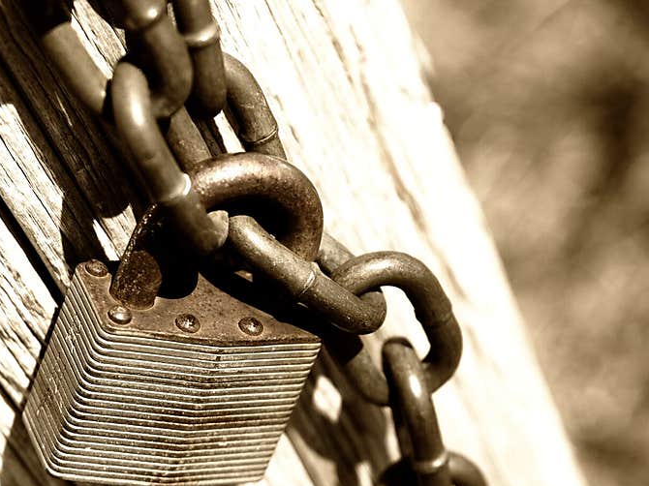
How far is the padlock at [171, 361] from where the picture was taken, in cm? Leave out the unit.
25.3
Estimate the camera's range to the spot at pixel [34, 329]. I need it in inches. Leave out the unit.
10.5
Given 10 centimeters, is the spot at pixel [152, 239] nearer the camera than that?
No.
